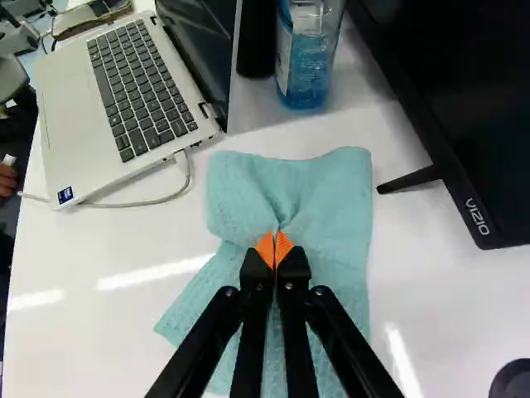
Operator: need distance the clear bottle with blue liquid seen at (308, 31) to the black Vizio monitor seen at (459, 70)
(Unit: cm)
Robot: Straight line: 13.9 centimetres.
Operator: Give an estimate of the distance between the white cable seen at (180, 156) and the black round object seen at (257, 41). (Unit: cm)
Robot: Straight line: 17.8 centimetres.
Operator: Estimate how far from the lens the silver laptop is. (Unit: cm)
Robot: Approximately 28.0 centimetres.
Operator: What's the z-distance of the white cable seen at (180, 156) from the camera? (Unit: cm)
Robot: The depth is 25.0 centimetres.
